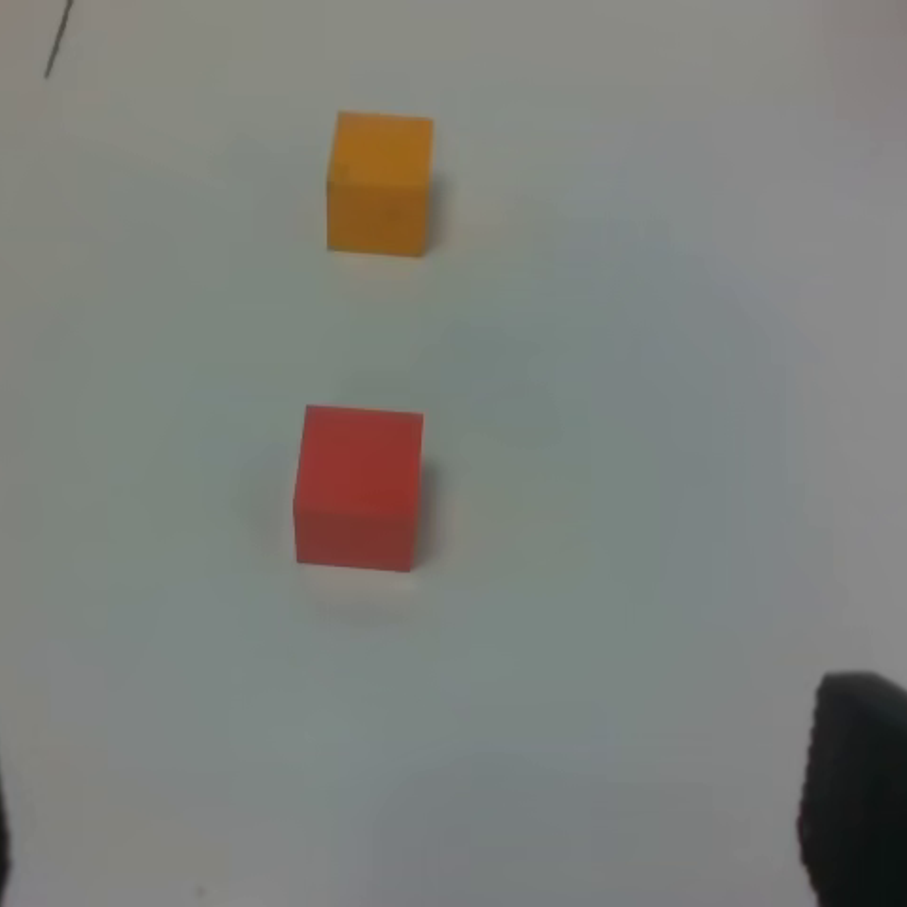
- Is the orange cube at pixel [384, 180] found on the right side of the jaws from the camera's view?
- Yes.
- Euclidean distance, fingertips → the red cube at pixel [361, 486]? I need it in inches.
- About 9.8 inches from the red cube at pixel [361, 486].
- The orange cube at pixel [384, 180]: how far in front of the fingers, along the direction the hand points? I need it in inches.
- About 14.1 inches.
